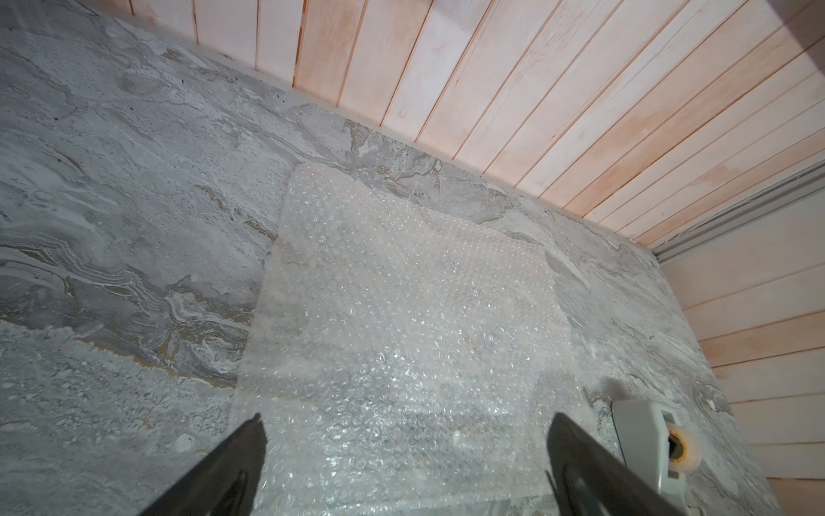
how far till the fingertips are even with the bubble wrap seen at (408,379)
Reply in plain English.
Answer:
Roughly 0.134 m.
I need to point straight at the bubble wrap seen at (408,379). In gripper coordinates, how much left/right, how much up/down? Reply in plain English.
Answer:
Shift 0.002 m right and 0.125 m down.
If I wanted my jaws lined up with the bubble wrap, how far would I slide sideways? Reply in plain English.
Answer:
Should be 0.002 m right.
